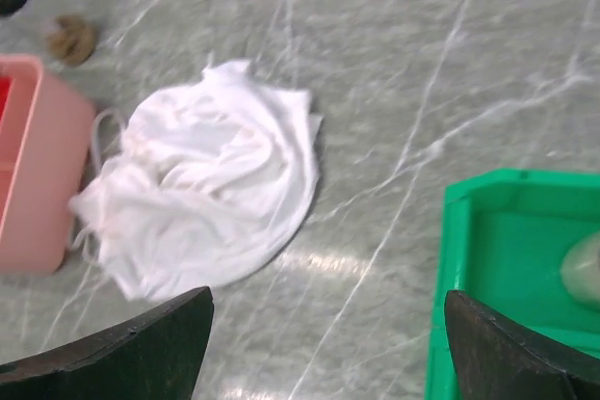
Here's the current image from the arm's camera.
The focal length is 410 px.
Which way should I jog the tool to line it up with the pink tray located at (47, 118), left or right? left
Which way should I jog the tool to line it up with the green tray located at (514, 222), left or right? right
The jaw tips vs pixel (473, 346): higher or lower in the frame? higher
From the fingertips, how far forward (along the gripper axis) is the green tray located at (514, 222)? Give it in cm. 16.8 centimetres
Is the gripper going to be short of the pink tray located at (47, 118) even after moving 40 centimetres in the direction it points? no
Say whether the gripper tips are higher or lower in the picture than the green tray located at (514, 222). lower
